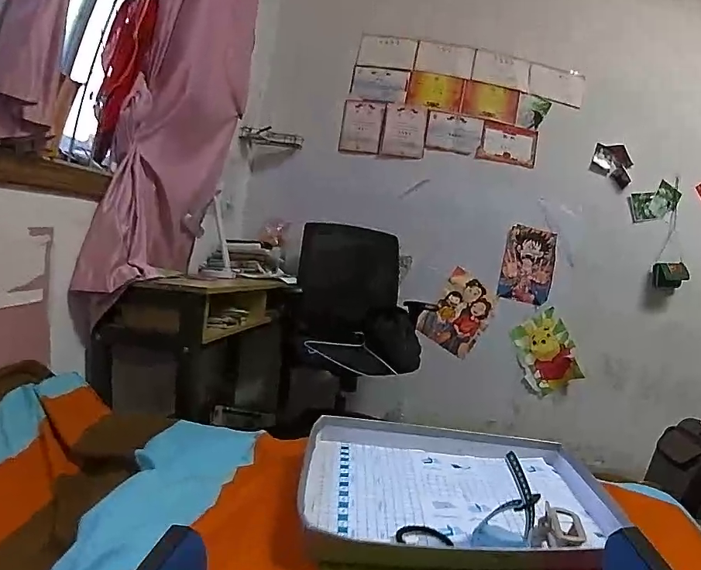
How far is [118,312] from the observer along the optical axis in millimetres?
1191

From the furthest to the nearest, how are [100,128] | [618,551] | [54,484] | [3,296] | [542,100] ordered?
[542,100] > [100,128] > [3,296] > [54,484] > [618,551]

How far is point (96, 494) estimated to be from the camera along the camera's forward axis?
59.7cm

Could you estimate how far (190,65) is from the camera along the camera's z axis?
4.634 ft

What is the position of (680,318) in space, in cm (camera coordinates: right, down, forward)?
(168.7, 8.8, 203.9)

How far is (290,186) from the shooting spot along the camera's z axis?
91.20 inches

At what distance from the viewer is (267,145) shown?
2332mm

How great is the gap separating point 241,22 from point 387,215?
1131 mm

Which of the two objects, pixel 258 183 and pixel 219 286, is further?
pixel 258 183

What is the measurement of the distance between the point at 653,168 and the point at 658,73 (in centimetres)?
60.2

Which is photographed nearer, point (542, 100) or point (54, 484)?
point (54, 484)

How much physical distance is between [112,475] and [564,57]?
8.450 ft

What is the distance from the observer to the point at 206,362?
121.4 cm

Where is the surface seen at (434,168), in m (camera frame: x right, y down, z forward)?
(0.387, -0.570, 2.226)

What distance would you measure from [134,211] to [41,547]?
102.3cm

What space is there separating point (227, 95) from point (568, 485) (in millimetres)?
1701

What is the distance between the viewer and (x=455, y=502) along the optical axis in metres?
0.467

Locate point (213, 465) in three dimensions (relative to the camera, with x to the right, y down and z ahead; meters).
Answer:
(-0.207, 0.254, 0.642)

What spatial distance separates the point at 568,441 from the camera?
83.37 inches

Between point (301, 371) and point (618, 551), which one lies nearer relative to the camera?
point (618, 551)

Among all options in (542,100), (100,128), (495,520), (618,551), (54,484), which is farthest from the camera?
(542,100)

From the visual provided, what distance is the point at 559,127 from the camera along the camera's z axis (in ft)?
7.018

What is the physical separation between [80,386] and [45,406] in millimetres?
129
